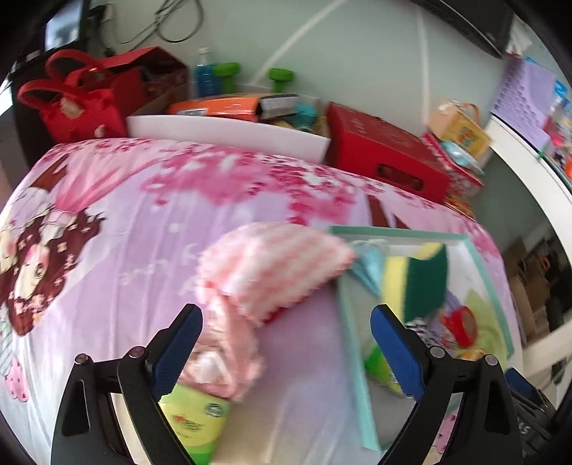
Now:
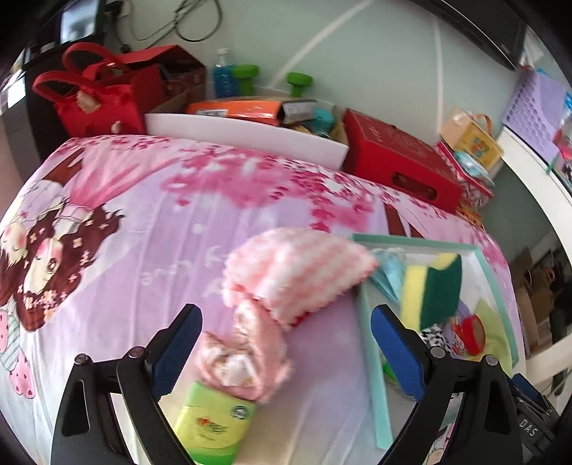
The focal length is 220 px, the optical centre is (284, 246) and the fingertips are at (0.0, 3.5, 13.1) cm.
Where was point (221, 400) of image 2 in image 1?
[195, 397]
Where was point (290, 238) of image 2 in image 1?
[261, 232]
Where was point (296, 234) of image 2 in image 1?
[268, 228]
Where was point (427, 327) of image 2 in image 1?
[409, 320]
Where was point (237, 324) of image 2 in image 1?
[210, 321]
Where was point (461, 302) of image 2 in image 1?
[450, 293]
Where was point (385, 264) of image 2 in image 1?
[364, 256]
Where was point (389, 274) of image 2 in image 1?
[369, 266]
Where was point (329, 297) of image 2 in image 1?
[302, 291]
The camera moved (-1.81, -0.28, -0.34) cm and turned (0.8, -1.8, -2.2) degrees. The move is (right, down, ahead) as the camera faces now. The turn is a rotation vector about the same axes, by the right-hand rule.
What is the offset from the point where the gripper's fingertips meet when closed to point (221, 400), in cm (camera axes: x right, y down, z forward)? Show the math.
Same point in image 1: (195, 397)
Lens distortion: too large to triangulate
Depth ~ 11.7 cm
Right of the camera ~ -4.2 cm
Down from the camera ~ 10.3 cm
From the fingertips = (right, down, depth) - fingertips = (-4.2, 10.3, 11.7) - (0.0, 3.5, 13.1) = (-4.2, 6.8, -1.4) cm
Between the fingers? no
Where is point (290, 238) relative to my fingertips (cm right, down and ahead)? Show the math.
Same point in image 1: (261, 232)
Lens distortion: small
With the camera's turn undone = (261, 232) rotated by (-0.8, 1.8, 2.2) degrees = (268, 234)
Shift in x = 268 - 290 = -22 px
Pixels from centre = 268 - 284 = -16 px
Depth = (focal length * move right - pixels from centre * move ahead) / shift = (220 * (-1.81) - (-16) * (-0.34)) / (-22) = (-398.2 - 5.44) / (-22) = -403.64 / (-22) = 18.3 cm
Right of the camera = (x - centre x) * depth / focal length = (290 - 284) * 18.3 / 220 = 0.5 cm
Down from the camera = (y - centre y) * depth / focal length = (238 - 246) * 18.3 / 220 = -0.7 cm
From the fingertips = (right, down, depth) - fingertips = (0.5, -0.7, 18.3) - (0.0, 3.5, 13.1) = (0.5, -4.2, 5.2) cm
Between the fingers? no
